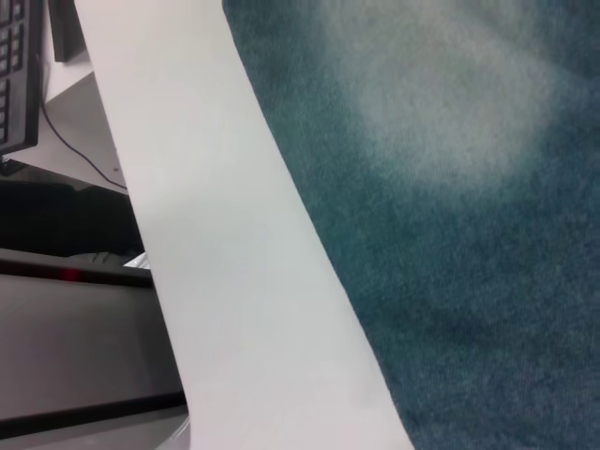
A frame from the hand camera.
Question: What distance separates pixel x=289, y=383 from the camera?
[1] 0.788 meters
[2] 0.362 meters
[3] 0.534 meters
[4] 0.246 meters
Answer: [4]

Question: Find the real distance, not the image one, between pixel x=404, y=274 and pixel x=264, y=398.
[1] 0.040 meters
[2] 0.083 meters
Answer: [2]

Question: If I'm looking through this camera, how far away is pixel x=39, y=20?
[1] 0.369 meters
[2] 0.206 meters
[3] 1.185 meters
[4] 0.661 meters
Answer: [4]

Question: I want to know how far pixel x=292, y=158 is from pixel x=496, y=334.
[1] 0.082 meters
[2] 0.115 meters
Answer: [2]

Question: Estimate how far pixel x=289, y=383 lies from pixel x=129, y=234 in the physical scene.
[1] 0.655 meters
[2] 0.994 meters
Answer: [2]

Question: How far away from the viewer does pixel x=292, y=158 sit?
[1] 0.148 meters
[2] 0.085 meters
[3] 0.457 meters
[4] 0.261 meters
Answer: [4]

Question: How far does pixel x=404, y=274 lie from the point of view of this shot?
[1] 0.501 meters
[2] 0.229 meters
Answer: [2]

